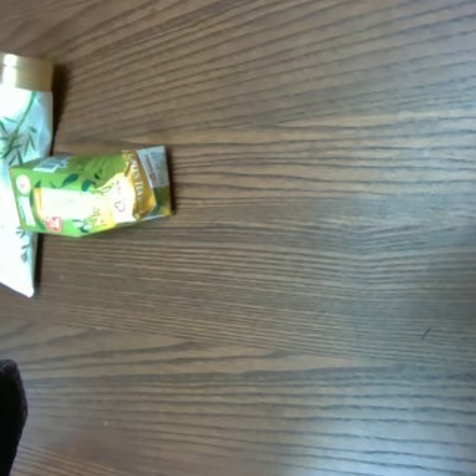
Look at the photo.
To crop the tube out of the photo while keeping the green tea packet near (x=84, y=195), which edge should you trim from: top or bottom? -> top
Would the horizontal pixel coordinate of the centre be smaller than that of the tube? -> no
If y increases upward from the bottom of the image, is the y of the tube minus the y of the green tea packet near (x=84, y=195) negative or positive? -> positive
